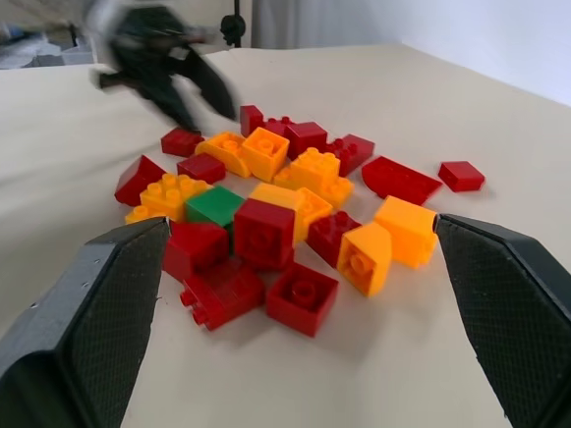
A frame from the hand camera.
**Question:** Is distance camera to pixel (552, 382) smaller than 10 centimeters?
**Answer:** Yes.

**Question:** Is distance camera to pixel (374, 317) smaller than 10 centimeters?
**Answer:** No.

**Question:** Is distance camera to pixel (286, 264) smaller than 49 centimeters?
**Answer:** Yes.

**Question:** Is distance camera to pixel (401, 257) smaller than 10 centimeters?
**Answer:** No.

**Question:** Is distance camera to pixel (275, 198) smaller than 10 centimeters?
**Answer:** No.

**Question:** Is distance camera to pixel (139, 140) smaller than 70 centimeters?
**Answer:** Yes.

